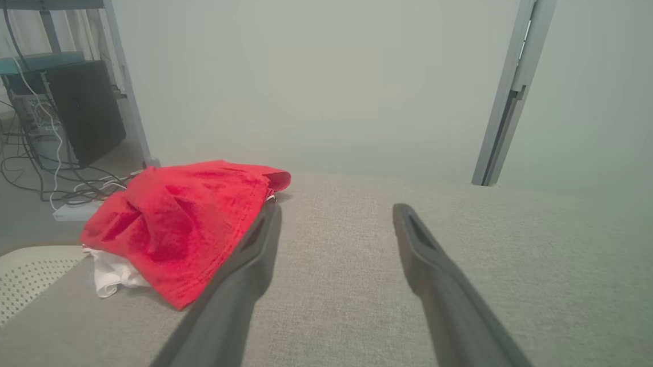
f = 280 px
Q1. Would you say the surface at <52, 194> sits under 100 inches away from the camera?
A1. Yes

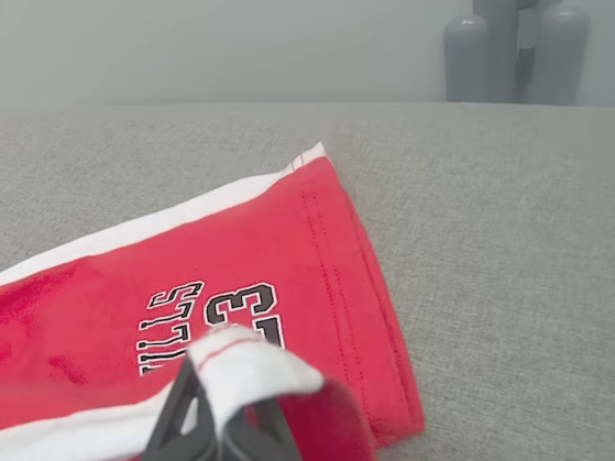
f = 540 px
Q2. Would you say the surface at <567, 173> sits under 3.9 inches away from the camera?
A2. No

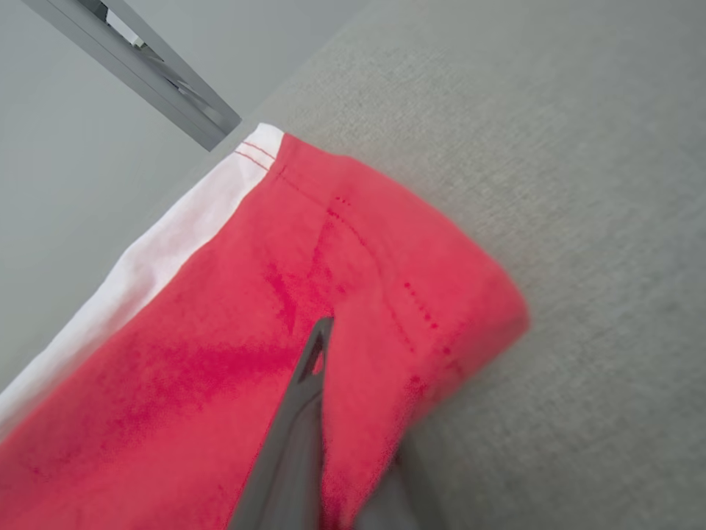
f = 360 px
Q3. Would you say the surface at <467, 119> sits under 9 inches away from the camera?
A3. Yes

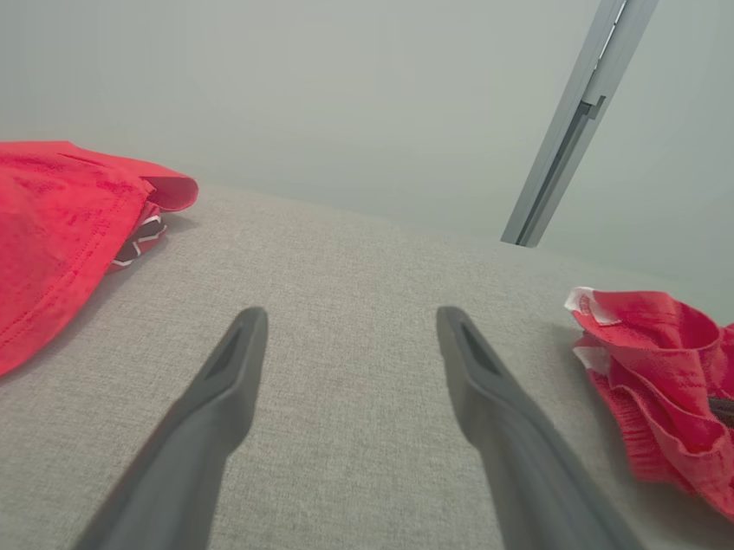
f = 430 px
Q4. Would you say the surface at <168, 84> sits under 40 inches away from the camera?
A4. Yes

